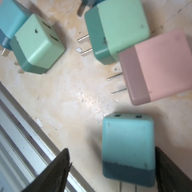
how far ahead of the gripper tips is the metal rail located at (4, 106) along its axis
about 3.0 in
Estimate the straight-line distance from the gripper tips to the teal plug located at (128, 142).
about 1.0 in
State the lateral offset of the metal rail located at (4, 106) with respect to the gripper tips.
left: 6.4 in
